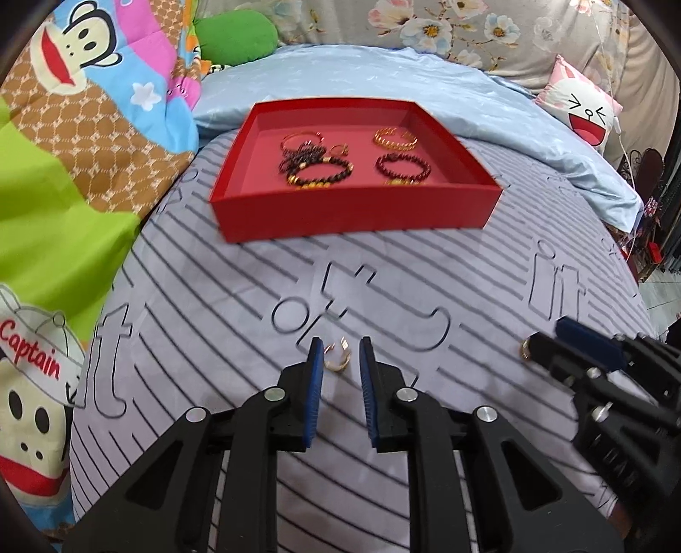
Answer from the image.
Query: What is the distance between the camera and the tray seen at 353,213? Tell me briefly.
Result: About 196mm from the camera.
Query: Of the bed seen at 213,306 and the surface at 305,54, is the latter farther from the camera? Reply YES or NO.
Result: YES
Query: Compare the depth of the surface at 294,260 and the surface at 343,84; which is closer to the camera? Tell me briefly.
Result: The surface at 294,260, I think.
